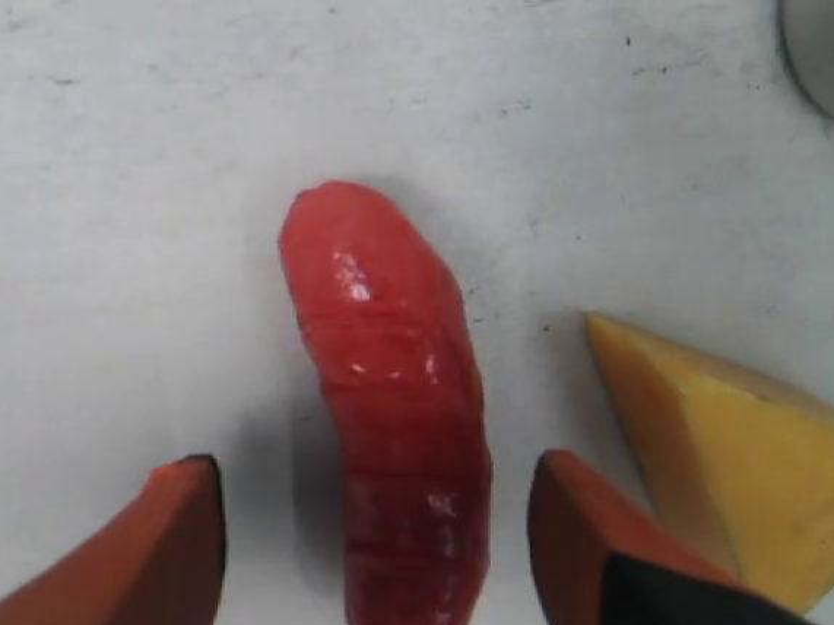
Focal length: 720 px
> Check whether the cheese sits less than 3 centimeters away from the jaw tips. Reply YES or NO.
NO
